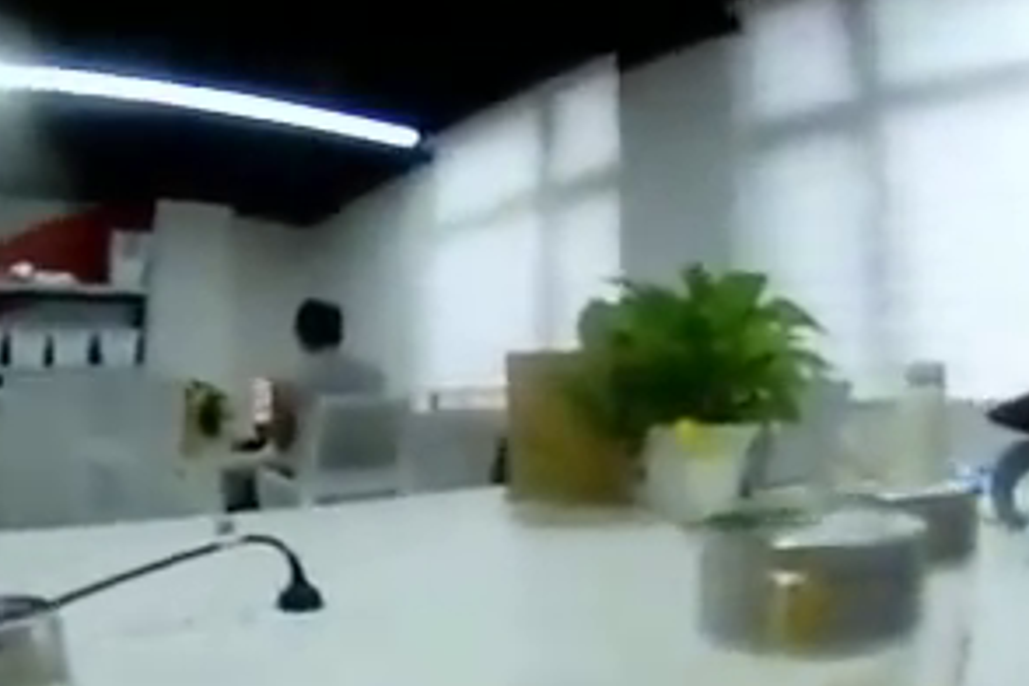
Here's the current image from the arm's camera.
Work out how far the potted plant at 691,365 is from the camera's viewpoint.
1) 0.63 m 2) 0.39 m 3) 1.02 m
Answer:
3
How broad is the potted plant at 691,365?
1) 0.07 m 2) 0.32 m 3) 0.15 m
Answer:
2
